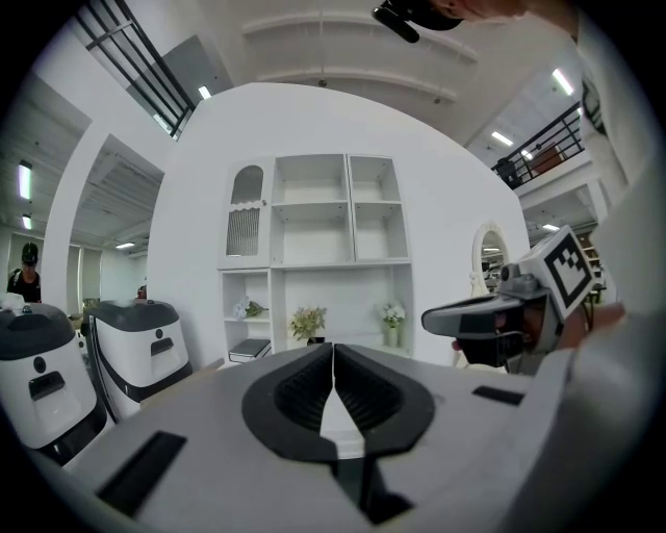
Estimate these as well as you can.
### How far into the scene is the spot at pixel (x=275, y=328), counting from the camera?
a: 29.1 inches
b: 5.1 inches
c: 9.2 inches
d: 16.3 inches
a

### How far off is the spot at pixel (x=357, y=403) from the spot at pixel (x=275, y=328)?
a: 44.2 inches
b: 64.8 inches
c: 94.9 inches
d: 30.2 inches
d

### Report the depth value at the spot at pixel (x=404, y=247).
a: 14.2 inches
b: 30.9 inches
b

